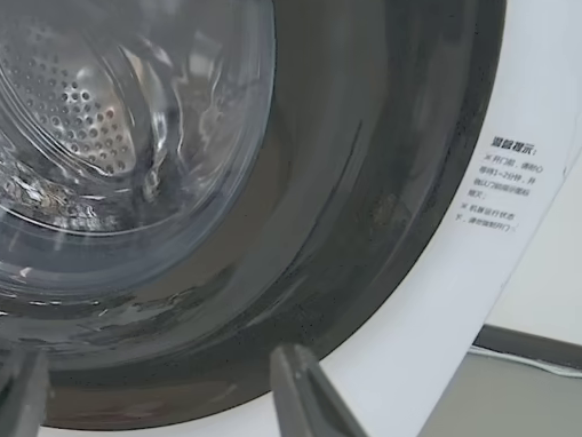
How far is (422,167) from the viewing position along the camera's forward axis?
11.68 inches

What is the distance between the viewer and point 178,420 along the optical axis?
38.0 centimetres

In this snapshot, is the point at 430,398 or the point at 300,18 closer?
the point at 300,18

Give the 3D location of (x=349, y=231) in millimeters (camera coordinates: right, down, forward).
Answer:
(29, 8, 316)

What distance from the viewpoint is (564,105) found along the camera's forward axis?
1.014 feet

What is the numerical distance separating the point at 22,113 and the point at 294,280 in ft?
0.665

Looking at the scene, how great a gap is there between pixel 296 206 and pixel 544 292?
80.2cm

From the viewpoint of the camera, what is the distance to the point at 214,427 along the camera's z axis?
402 millimetres

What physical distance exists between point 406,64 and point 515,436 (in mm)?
732

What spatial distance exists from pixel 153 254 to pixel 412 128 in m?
0.165

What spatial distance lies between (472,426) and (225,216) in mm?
658

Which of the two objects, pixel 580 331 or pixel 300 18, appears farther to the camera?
pixel 580 331

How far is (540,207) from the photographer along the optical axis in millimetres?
330

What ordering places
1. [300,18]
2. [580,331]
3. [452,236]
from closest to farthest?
1. [300,18]
2. [452,236]
3. [580,331]

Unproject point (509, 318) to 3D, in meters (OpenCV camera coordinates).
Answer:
(0.355, 0.172, 1.034)

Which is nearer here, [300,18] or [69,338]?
[300,18]

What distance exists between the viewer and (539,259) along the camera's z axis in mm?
970

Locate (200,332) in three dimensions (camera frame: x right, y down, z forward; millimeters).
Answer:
(-56, 71, 352)

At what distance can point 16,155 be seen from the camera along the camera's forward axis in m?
0.356

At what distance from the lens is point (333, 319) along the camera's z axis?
0.340 meters

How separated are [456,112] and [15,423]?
0.823 feet

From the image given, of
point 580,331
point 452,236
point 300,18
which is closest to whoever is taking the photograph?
point 300,18

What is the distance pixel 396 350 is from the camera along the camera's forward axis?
368 mm
